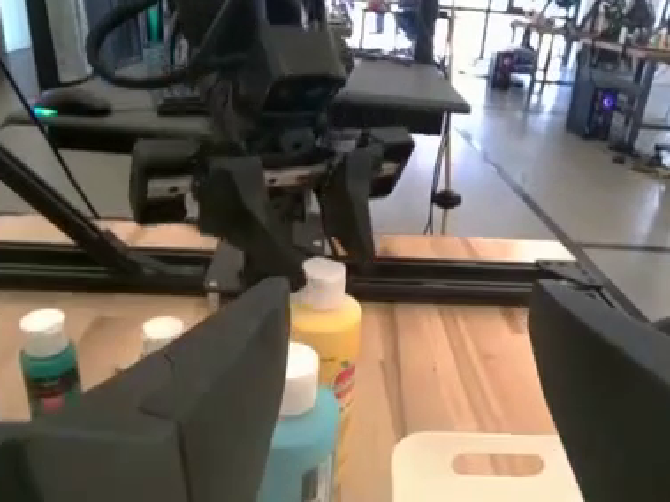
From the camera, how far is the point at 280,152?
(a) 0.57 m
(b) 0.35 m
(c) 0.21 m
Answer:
b
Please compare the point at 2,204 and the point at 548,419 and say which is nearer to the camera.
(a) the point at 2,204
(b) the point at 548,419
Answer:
b
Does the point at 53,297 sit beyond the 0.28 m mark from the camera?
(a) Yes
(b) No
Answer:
a
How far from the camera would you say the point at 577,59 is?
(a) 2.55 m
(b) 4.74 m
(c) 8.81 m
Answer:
b
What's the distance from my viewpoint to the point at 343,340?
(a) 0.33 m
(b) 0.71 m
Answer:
a
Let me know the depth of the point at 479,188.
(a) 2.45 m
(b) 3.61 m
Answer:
b
